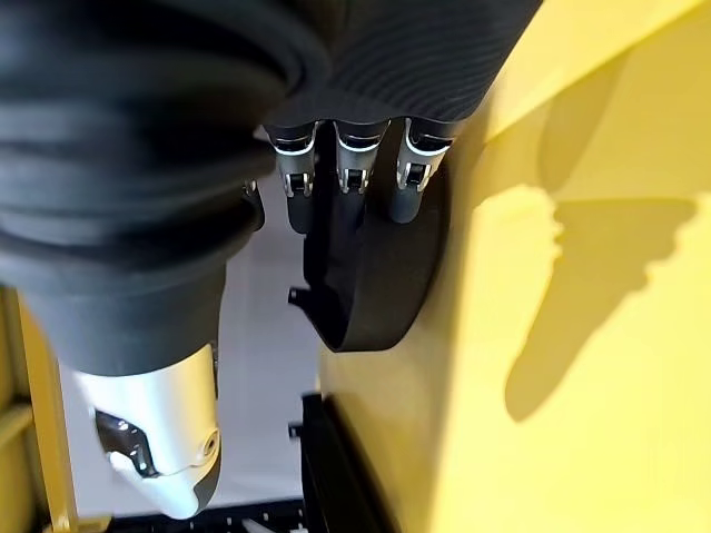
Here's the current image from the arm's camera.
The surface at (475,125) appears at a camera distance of 6.5 inches.
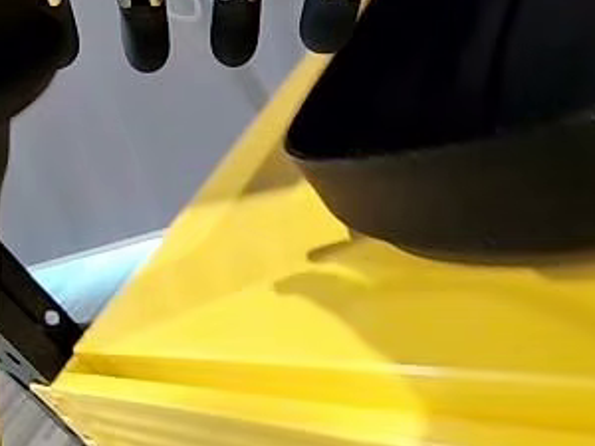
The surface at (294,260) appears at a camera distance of 10.2 inches.
